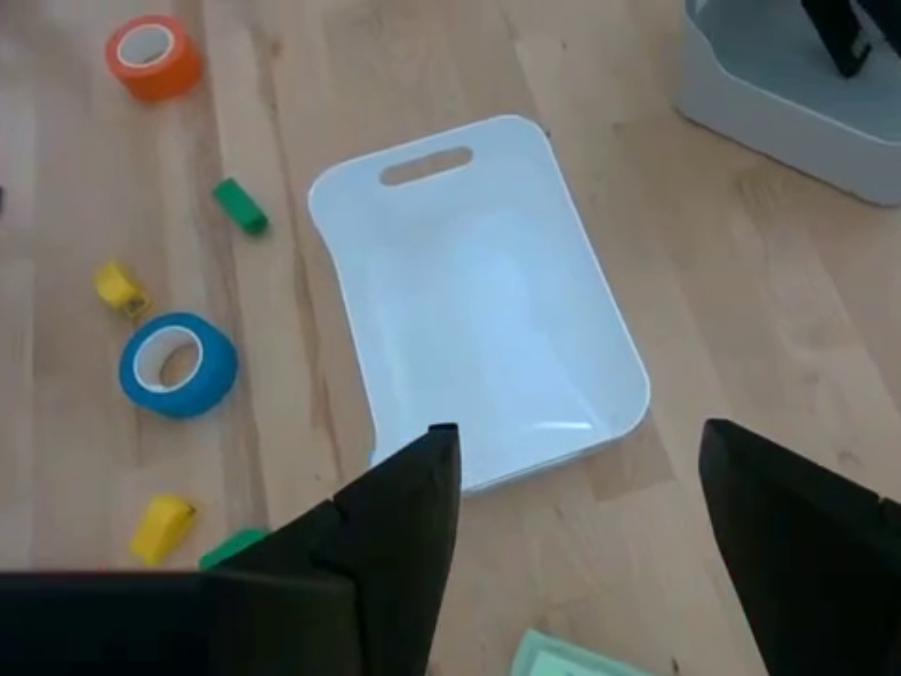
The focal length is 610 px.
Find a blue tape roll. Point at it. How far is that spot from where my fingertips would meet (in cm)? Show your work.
Where the fingertips would meet: pixel (579, 446), depth ≈ 10.9 cm
Blue tape roll: pixel (177, 329), depth ≈ 37.5 cm
Forward = object depth - fingertip depth = 37.5 - 10.9 = 26.6 cm
Right of the fingertips ≈ -22.4 cm
Down from the fingertips ≈ -2.7 cm
Total distance = √(forward² + right² + down²) = √(26.6² + (-22.4)² + (-2.7)²) = 34.9 cm
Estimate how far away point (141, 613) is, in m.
0.035
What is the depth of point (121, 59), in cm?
45.3
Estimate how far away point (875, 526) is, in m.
0.066
